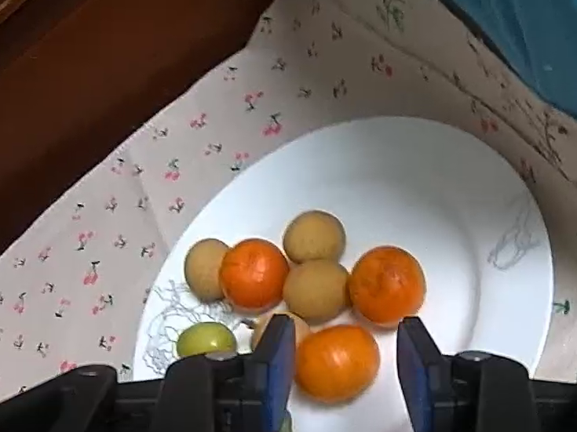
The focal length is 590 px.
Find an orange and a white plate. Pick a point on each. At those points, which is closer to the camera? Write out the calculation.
Orange: pixel (385, 282), depth ≈ 21.9 cm
White plate: pixel (419, 186), depth ≈ 26.7 cm
Compare the depths: 21.9 < 26.7
Answer: orange
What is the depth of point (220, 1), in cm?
40.2
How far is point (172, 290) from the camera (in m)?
0.30
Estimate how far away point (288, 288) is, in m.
0.24
